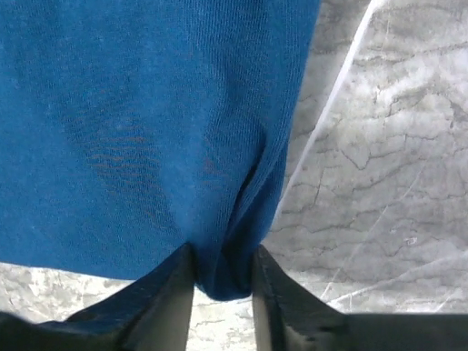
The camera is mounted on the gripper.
The distance from the camera to the navy fabric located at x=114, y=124 comes out to 5 inches.
